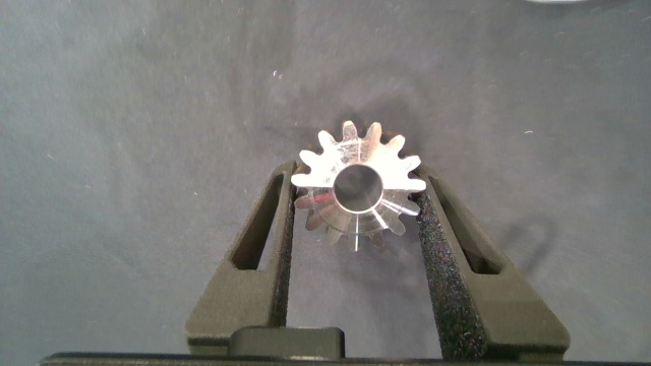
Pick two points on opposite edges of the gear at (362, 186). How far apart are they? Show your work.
Physical size ≈ 4.2 cm
Endpoints: (300, 153), (414, 215)
Apparent size = √((414 - 300)² + (215 - 153)²) = 130 px
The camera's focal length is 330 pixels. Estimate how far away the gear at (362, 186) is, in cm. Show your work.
Depth = focal length · physical size / apparent size = 330 · 4.2 / 130 = 10.7 cm
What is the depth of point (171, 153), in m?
0.170
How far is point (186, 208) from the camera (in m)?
0.175
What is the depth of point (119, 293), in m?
0.184
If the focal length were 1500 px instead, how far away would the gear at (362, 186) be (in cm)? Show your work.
Depth = focal length · physical size / apparent size = 1500 · 4.2 / 130 = 48.5 cm
